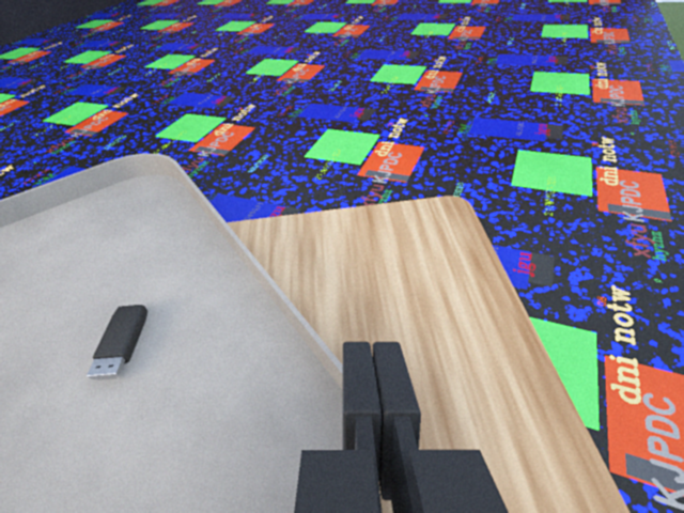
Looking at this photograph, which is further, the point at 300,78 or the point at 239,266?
the point at 300,78

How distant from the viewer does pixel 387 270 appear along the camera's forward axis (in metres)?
0.23

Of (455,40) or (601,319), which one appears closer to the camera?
(601,319)

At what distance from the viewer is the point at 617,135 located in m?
0.31

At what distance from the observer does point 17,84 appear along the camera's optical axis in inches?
21.20

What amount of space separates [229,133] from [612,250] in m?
0.32

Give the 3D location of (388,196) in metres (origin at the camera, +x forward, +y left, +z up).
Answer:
(0.282, -0.033, 0.042)

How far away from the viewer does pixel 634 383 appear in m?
0.17

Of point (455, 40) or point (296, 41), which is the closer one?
point (455, 40)

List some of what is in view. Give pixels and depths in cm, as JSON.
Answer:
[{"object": "plug", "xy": [118, 342], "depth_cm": 19.6}, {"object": "tray", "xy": [188, 370], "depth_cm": 19.1}]

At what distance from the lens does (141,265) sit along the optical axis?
0.25 m

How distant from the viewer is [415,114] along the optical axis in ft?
1.21

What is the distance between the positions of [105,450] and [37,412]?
4.4 cm

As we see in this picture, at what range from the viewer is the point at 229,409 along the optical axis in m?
0.17

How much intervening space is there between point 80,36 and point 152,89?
36.5 centimetres

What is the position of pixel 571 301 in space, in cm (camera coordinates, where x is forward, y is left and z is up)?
(20.3, -11.6, -2.3)

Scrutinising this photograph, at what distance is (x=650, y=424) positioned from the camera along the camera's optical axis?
158mm

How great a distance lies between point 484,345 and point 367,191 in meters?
0.14
